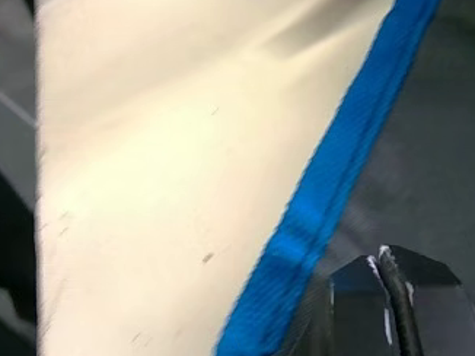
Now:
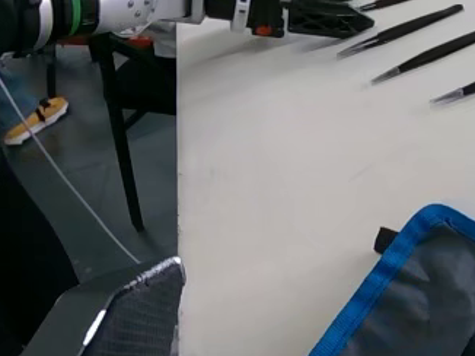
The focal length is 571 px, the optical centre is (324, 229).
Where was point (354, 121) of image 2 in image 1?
out of view
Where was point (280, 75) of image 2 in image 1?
out of view
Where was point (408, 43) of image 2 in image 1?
out of view
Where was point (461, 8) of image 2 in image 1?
out of view
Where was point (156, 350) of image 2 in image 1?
on the gripper
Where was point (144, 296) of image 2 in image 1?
on the gripper
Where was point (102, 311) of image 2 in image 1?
on the gripper
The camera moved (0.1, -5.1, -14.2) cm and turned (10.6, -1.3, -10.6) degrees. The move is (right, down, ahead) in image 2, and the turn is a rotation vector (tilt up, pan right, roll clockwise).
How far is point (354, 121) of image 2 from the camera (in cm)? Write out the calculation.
Same point in image 1: out of view, so can't triangulate
Depth ≈ 38.7 cm
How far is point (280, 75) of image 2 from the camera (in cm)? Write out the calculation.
Same point in image 1: out of view, so can't triangulate
Depth ≈ 46.0 cm
